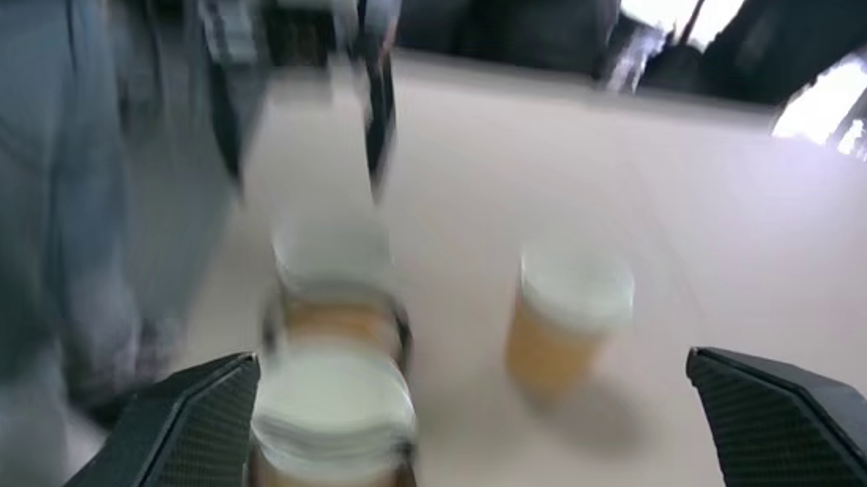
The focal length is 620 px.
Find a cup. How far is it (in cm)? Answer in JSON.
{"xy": [546, 336], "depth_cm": 38.3}
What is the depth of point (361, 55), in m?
0.323
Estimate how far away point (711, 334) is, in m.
0.489
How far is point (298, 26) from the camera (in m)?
0.304
